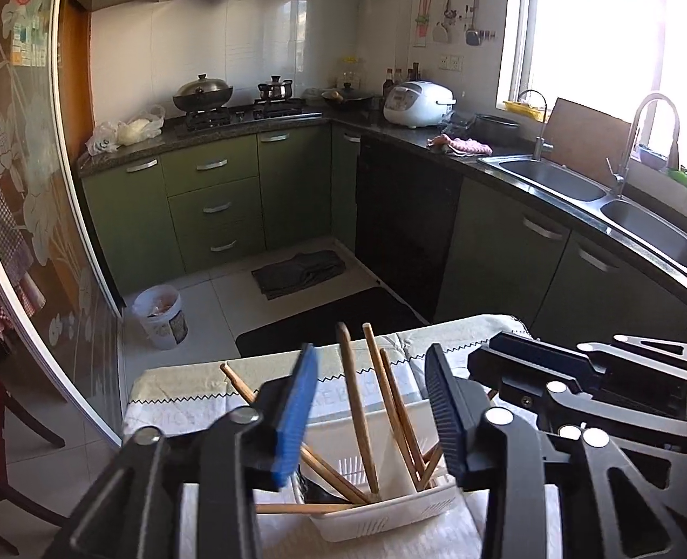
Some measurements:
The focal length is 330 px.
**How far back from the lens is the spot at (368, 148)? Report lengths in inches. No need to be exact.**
about 54 in

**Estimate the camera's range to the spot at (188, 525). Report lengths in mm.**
about 246 mm

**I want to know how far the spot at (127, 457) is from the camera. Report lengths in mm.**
about 61 mm

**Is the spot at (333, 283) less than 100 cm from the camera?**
nope

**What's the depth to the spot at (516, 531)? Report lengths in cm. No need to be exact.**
about 4 cm

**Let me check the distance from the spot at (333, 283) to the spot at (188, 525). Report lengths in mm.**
about 1510 mm

